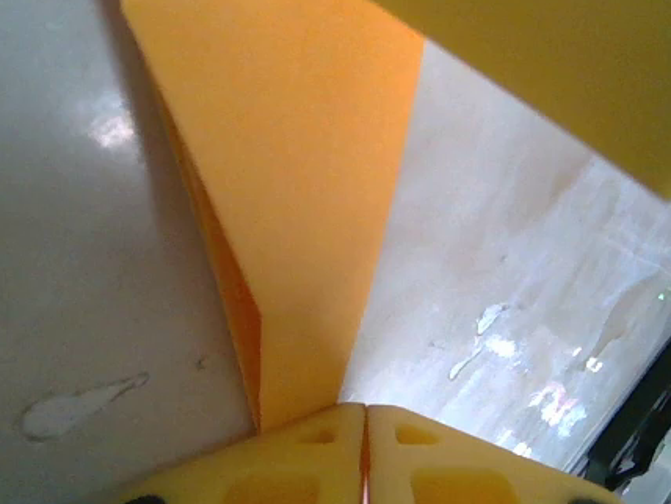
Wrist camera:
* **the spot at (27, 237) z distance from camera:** 0.049 meters
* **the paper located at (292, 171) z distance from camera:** 0.064 meters
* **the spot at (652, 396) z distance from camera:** 0.282 meters
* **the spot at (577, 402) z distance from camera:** 0.209 meters
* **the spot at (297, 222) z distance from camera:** 0.068 meters
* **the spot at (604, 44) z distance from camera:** 0.034 meters
